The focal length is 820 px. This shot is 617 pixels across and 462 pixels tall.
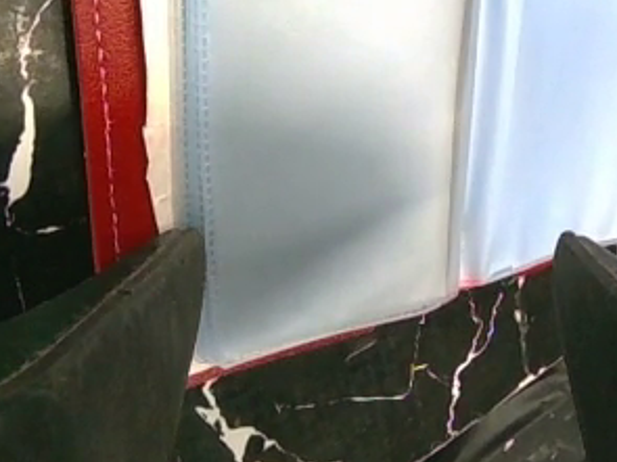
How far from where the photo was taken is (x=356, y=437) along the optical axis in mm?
205

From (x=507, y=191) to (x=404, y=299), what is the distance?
0.035 metres

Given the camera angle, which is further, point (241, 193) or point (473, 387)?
point (473, 387)

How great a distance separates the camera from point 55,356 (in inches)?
3.59

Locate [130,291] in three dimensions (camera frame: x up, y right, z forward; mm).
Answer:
(-8, -23, 112)

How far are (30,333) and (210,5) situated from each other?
63 mm

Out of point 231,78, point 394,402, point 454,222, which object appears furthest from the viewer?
point 394,402

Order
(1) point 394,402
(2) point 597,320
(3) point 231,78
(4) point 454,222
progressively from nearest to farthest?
(2) point 597,320 < (3) point 231,78 < (4) point 454,222 < (1) point 394,402

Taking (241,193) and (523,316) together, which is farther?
(523,316)

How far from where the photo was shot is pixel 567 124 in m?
0.189

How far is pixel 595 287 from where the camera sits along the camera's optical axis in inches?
4.59

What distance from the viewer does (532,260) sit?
0.658 feet

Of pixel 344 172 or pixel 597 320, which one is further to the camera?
pixel 344 172

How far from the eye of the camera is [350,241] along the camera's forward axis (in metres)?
0.167

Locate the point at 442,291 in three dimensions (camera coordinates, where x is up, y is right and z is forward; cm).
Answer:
(-1.4, 3.1, 18.8)

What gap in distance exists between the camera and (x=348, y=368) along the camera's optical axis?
0.638 feet

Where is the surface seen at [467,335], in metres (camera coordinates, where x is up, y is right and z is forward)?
(-0.027, 0.041, 0.212)

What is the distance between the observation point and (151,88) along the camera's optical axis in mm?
137

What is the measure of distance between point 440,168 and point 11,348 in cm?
10.3

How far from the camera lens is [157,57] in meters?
0.135

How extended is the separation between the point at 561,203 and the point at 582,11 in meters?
0.048

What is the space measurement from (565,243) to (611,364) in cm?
3.2

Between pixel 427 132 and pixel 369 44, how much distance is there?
25 millimetres
